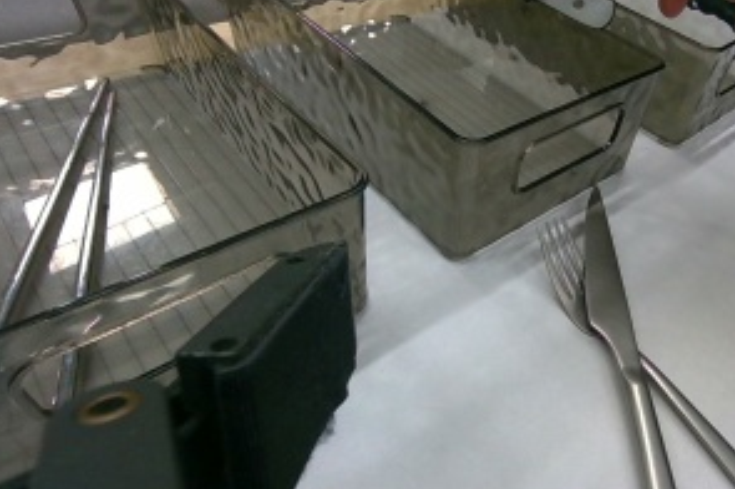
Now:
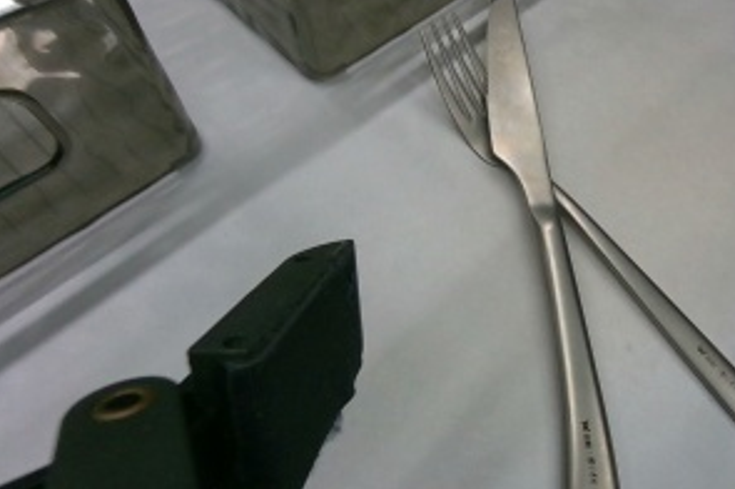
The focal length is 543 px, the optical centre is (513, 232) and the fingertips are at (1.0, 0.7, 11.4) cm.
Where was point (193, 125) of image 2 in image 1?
[366, 287]
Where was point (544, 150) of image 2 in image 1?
[630, 325]
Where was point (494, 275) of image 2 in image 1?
[591, 423]
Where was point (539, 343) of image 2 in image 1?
[631, 487]
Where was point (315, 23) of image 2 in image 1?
[461, 218]
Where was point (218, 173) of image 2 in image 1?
[377, 323]
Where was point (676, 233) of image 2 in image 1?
out of view
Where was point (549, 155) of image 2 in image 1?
[634, 329]
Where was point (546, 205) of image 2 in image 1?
[634, 369]
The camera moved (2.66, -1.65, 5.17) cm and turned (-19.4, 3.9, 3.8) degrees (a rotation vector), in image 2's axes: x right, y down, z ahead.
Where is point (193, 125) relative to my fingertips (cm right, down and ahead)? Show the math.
Same point in image 1: (366, 287)
Lens distortion: small
Corrected for the turn = (366, 287) rotated by (19.4, -3.9, -3.8) degrees = (320, 111)
Disparity in x = 320 − 193 = 127 px
Pixels from centre = 320 − 513 = -193 px
Depth = (focal length × move right − pixels from centre × move ahead) / disparity = (543 × 2.66 − (-193) × 5.17) / 127 = (1444.38 − (-997.81)) / 127 = 2442.19 / 127 = 19.2 cm
Right of the camera = (x − centre x) × depth / focal length = (193 − 513) × 19.2 / 543 = -11.3 cm
Down from the camera = (y − centre y) × depth / focal length = (125 − 232) × 19.2 / 543 = -3.8 cm
Offset = (right, down, depth) − fingertips = (-11.3, -3.8, 19.2) − (1.0, 0.7, 11.4) = (-12.3, -4.5, 7.8) cm
Between the fingers? no
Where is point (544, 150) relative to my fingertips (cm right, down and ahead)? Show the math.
Same point in image 1: (630, 325)
Lens distortion: small
Corrected for the turn = (630, 325) rotated by (19.4, -3.9, -3.8) degrees = (591, 133)
Disparity in x = 591 − 544 = 47 px
Pixels from centre = 591 − 513 = 78 px
Depth = (focal length × move right − pixels from centre × move ahead) / disparity = (543 × 2.66 − 78 × 5.17) / 47 = (1444.38 − 403.26) / 47 = 1041.12 / 47 = 22.2 cm
Right of the camera = (x − centre x) × depth / focal length = (544 − 513) × 22.2 / 543 = 1.3 cm
Down from the camera = (y − centre y) × depth / focal length = (150 − 232) × 22.2 / 543 = -3.4 cm
Offset = (right, down, depth) − fingertips = (1.3, -3.4, 22.2) − (1.0, 0.7, 11.4) = (0.3, -4.1, 10.8) cm
Between the fingers? no
